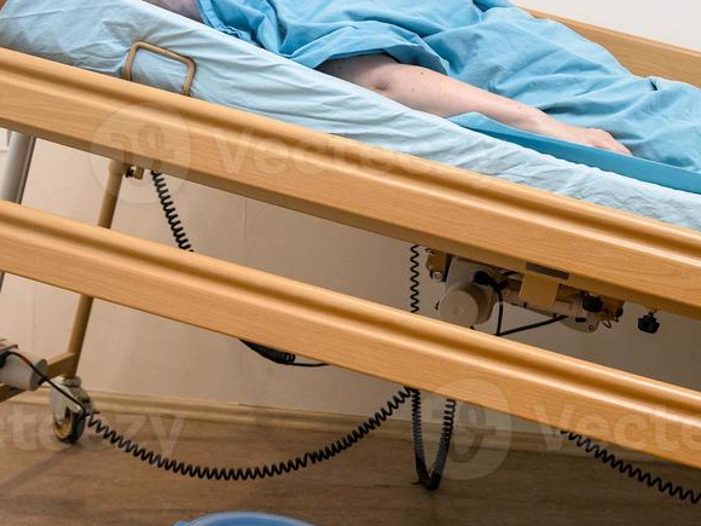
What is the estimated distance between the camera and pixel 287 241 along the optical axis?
257 cm

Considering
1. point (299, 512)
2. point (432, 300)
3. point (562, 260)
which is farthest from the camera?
point (432, 300)

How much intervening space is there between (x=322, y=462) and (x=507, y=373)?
3.47 feet

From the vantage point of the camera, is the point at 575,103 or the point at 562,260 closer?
the point at 562,260

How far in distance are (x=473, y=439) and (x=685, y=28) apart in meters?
1.01

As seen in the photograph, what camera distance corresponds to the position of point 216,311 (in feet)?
4.79

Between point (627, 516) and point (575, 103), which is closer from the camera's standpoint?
point (575, 103)

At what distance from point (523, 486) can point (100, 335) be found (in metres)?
1.05

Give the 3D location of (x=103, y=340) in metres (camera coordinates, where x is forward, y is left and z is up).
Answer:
(2.70, 0.55, -0.17)

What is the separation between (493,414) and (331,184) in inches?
49.7

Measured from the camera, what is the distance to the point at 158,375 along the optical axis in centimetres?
267

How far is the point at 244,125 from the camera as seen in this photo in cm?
145

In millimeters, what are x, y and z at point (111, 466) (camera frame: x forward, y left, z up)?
(2271, 440, -381)

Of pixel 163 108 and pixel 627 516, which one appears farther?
pixel 627 516

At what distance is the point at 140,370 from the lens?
2.68 meters

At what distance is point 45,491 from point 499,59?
1.10m

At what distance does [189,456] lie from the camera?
2335 mm

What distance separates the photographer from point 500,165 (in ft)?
4.66

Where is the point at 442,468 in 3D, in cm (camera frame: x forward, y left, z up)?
(222, -18, -40)

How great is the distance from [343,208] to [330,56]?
0.86ft

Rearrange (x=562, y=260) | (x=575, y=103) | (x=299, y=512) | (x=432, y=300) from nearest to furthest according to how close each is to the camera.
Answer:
(x=562, y=260) → (x=575, y=103) → (x=299, y=512) → (x=432, y=300)

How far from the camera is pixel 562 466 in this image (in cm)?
241

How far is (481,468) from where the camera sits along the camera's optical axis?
235 cm
